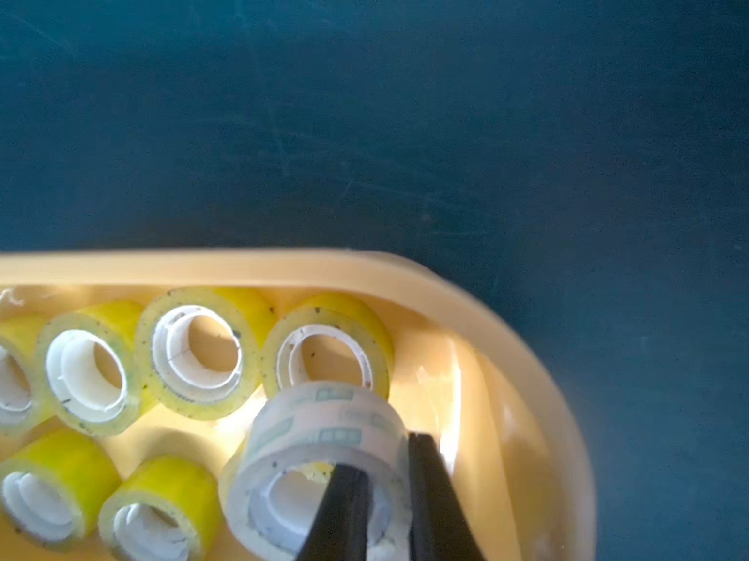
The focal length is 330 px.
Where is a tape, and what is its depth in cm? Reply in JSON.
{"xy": [95, 405], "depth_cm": 13.2}
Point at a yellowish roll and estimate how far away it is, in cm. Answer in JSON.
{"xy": [159, 516], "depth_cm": 14.8}
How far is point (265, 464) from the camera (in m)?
0.077
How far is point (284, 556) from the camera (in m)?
0.088
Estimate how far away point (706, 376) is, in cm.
11.0
